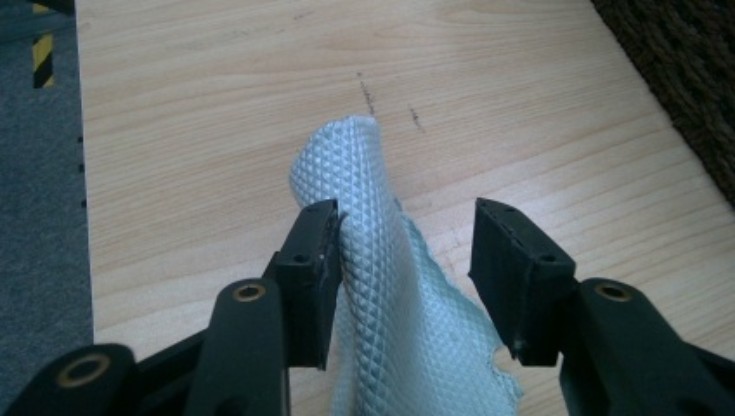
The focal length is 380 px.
The range from the camera to the pale-blue quilted cloth at [387, 286] is 94 mm.
The photo places the spot at pixel [247, 240] at a depth of 173 mm.
A straight line from the spot at pixel [434, 210] to the pale-blue quilted cloth at [387, 286] would be 91 mm long.
Between the spot at pixel [709, 288] and the spot at pixel [250, 345], the more distant from the lens is the spot at pixel [709, 288].
Between the spot at pixel [434, 210] and the spot at pixel [458, 42], the greater distance from the camera belongs to the spot at pixel [458, 42].
The camera is separated from the spot at pixel [567, 179] by 184 mm.
